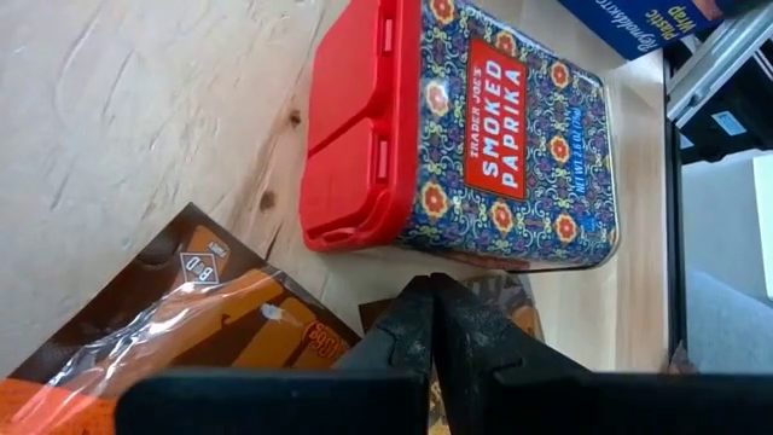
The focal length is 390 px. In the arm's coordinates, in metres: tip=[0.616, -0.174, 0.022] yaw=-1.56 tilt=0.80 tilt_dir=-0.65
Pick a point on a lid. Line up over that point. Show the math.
Lid: pixel (358, 186)
Where the gripper would land: (394, 292)
Gap right in the picture ≈ -0.031 m
Gap up in the picture ≈ 0.019 m
Picture right, in the arm's axes = (cos(yaw), sin(yaw)) = (cos(-1.56), sin(-1.56)) = (0.011, -1.000)
Picture up, in the arm's axes = (-sin(yaw), cos(yaw)) = (1.000, 0.011)
Move = gap right · picture right + gap up · picture up = -0.031 · (0.011, -1.000) + 0.019 · (1.000, 0.011) = (0.019, 0.031) m
Target = tip + move = (0.616, -0.174) + (0.019, 0.031) = (0.635, -0.143) m
Distance to move = √(0.019² + 0.031²) = 0.036 m
Lined up already (within 0.02 m)? 0.036 ≥ 0.02, so no
